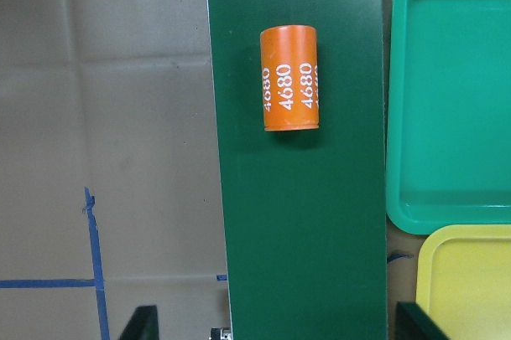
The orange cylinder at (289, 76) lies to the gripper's right.
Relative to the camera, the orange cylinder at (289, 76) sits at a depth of 0.30 metres.
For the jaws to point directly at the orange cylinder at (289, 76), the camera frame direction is up.
